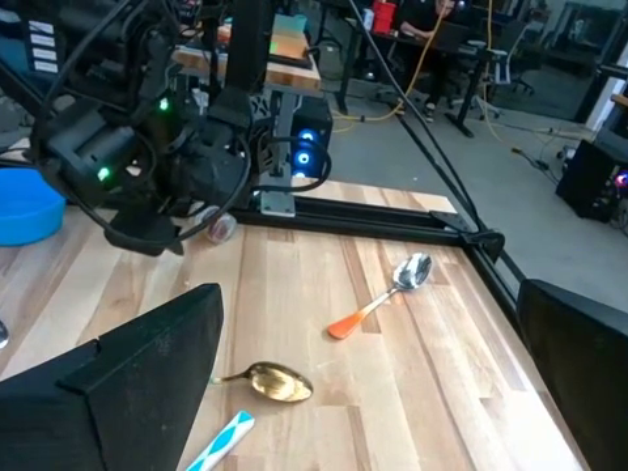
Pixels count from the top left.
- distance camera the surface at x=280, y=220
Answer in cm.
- 63 centimetres.
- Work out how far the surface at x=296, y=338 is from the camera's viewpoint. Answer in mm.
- 461 millimetres.
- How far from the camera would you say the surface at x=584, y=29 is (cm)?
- 469 centimetres.
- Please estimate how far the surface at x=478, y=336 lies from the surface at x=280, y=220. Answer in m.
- 0.31 metres.
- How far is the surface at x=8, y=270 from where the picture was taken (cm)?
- 47 centimetres.
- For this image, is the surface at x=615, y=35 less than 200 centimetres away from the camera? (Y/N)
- N.
